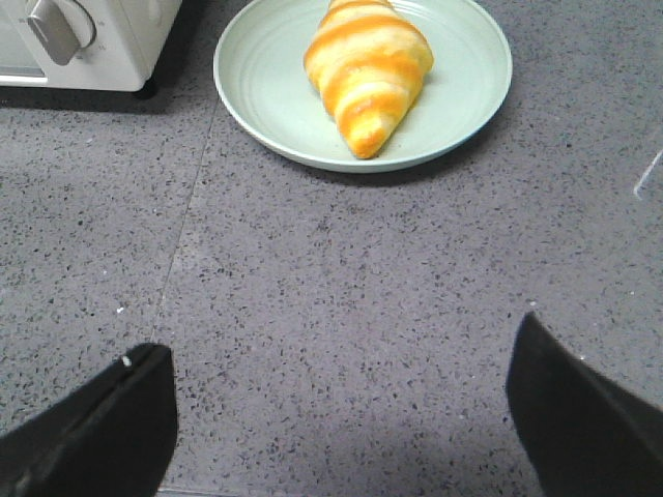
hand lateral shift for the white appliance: 6.1 inches to the left.
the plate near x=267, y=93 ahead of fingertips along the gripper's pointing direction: 10.8 inches.
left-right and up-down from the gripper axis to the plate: 1.9 inches to the left and 1.5 inches up.
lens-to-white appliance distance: 11.2 inches.
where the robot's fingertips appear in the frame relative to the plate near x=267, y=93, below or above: Below.
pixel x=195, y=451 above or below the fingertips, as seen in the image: Below.
